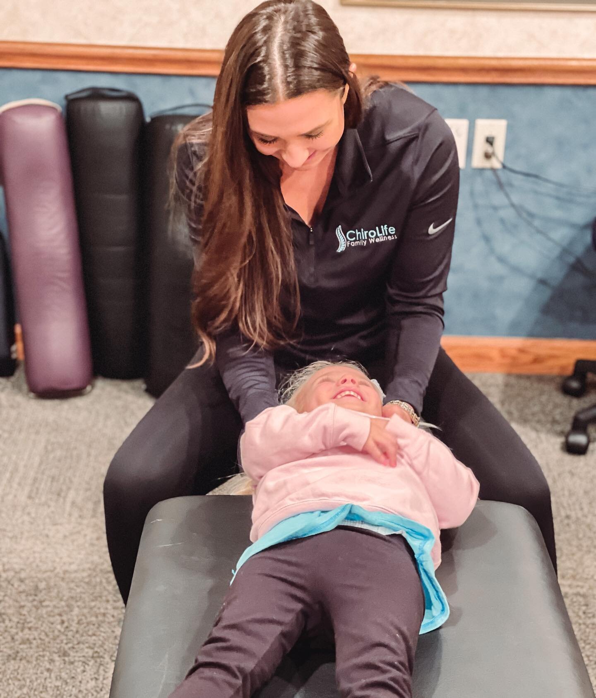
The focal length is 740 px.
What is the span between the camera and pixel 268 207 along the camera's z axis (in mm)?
1218

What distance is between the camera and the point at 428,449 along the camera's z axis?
1.06 metres

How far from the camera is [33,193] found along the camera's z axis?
2.04m

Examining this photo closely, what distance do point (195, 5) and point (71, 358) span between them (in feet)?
3.42

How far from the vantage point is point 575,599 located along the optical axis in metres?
1.52

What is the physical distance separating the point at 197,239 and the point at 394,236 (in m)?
0.35

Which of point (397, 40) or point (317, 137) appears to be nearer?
point (317, 137)

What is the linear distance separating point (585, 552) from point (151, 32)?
67.7 inches

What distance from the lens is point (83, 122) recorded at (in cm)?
203

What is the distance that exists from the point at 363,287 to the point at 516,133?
1.01 meters

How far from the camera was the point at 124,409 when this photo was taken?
213 cm

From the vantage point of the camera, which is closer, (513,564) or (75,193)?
(513,564)

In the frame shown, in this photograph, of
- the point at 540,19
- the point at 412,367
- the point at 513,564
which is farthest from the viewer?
the point at 540,19

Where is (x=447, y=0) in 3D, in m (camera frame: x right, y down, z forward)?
(0.39, -0.92, 1.94)

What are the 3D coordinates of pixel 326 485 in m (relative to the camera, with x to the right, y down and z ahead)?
(0.04, 0.19, 1.02)

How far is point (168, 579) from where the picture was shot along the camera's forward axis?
1024 millimetres

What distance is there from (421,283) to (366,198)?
192 millimetres

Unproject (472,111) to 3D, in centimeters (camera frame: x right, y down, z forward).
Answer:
(49, -66, 206)

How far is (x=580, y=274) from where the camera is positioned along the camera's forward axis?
2238 millimetres

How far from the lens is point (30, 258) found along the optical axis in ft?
6.83

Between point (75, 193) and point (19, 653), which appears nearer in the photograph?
point (19, 653)

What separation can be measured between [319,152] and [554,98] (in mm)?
1227

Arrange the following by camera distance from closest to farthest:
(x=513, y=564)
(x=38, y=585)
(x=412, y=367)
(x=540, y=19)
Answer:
(x=513, y=564)
(x=412, y=367)
(x=38, y=585)
(x=540, y=19)
